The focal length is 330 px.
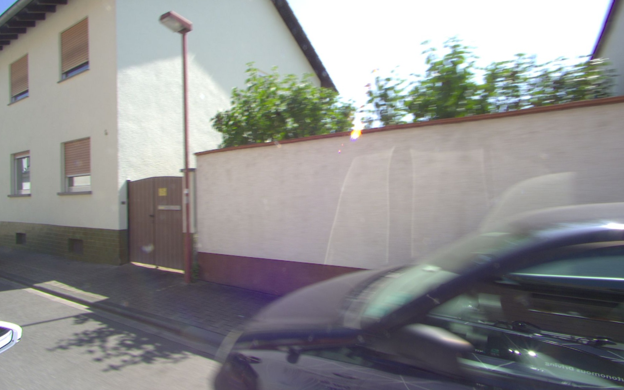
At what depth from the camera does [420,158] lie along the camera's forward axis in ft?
12.8

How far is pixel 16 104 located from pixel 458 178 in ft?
42.9

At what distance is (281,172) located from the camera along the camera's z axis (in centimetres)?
494

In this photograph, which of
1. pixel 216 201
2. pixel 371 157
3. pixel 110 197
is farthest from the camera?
pixel 110 197

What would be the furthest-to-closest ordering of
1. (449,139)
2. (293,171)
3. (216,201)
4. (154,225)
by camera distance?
1. (154,225)
2. (216,201)
3. (293,171)
4. (449,139)

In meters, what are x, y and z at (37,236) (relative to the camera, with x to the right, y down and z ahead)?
(-7.92, 1.16, 9.54)

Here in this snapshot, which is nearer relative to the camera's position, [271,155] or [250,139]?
[271,155]

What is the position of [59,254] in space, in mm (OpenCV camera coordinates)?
(-6645, 1500, 8713)

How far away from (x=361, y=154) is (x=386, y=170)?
40cm

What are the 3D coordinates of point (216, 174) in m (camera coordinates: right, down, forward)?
(-1.63, -0.34, 5.62)

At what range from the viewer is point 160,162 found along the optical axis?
8.04 metres

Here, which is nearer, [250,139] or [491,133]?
[491,133]

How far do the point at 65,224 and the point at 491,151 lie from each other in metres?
9.78

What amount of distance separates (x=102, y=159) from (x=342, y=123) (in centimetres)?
567

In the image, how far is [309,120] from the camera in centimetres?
557

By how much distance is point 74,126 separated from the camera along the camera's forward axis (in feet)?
27.3

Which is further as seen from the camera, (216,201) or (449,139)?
(216,201)

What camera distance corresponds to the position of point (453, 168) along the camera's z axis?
3.71m

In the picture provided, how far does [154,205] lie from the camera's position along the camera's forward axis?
6.88 m

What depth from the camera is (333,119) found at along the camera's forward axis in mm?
5798

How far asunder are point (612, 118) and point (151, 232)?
290 inches

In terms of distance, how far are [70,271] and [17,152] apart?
6.17 m

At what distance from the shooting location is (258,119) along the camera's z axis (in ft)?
17.7
